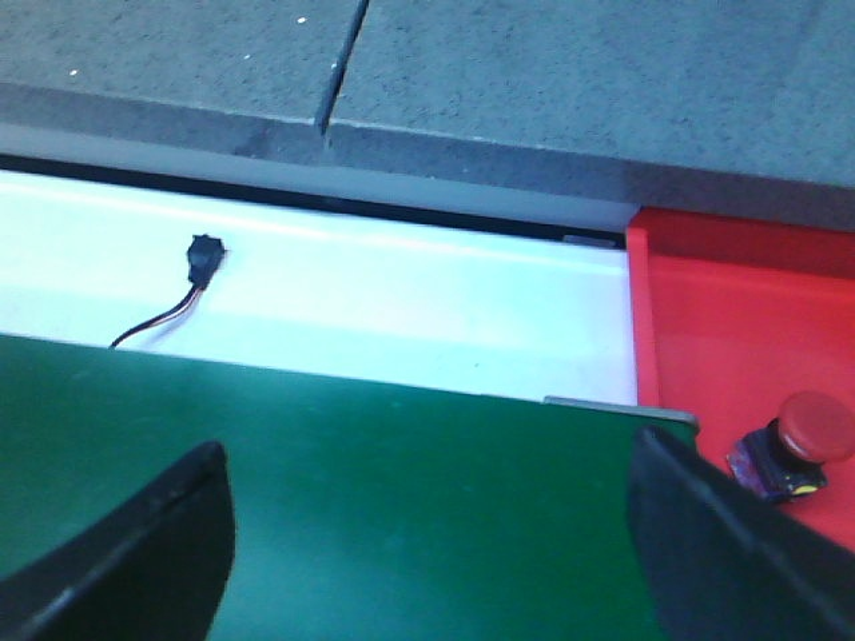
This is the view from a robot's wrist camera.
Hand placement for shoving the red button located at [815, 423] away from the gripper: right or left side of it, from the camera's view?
Left.
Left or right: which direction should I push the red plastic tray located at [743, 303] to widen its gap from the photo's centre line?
Right.
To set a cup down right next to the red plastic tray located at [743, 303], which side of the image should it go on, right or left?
Right.
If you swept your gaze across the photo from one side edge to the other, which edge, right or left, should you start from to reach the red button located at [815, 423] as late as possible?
Left.
